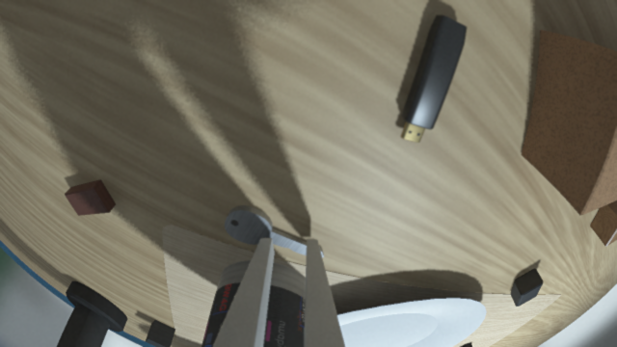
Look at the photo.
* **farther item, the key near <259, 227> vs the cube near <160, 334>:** The cube.
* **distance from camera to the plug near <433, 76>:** 71 mm.
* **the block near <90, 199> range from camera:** 104 mm.
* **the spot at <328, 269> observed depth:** 138 mm.
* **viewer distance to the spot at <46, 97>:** 79 mm.
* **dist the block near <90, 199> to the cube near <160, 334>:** 191 mm.
